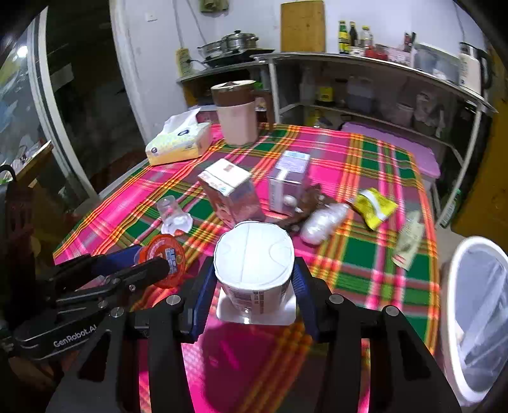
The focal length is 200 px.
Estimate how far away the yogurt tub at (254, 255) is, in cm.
11.1
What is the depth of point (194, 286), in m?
0.088
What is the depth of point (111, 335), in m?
0.049
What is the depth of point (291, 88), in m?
0.979
